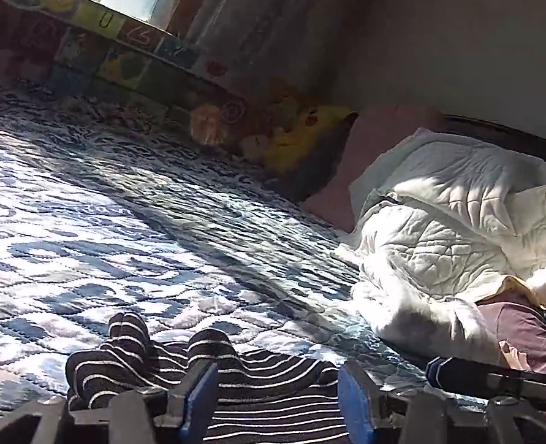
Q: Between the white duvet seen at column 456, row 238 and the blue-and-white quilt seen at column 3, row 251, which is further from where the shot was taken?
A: white duvet
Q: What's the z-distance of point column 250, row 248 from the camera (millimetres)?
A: 789
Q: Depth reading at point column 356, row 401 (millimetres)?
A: 114
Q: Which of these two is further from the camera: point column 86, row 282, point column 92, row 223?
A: point column 92, row 223
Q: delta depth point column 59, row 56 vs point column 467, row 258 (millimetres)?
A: 489
